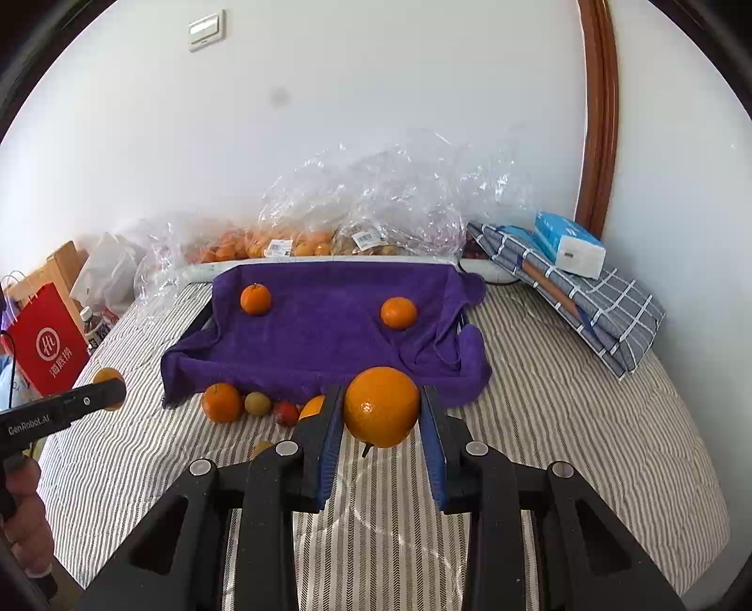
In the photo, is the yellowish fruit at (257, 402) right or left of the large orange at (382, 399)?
Left
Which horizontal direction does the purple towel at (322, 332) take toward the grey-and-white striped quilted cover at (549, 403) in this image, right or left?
Right
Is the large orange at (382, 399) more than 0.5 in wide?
Yes
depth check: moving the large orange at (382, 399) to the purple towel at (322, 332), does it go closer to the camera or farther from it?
Farther
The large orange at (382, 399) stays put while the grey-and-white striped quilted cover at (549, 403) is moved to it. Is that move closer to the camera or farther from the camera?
Closer
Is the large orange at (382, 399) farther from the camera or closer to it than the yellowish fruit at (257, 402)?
Closer
